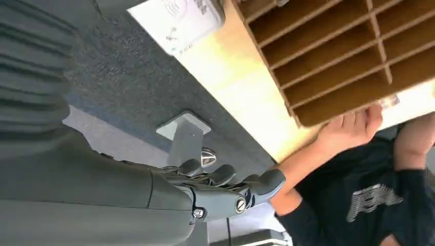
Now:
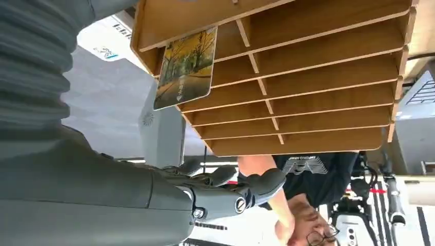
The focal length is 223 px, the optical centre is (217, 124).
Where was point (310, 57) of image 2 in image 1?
out of view
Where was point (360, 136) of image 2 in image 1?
out of view
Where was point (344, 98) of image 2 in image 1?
out of view
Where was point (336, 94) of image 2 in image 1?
out of view
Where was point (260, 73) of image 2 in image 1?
out of view
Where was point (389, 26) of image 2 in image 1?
out of view
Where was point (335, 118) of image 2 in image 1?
out of view
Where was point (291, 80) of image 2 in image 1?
out of view
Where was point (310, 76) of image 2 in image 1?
out of view
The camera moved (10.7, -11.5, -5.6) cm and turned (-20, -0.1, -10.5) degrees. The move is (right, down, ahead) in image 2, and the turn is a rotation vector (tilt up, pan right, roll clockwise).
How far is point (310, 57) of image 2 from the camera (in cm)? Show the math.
In image 1: out of view, so can't triangulate
Depth by eye ≈ 17.0 cm
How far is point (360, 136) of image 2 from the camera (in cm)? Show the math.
In image 1: out of view, so can't triangulate
Depth by eye ≈ 22.4 cm
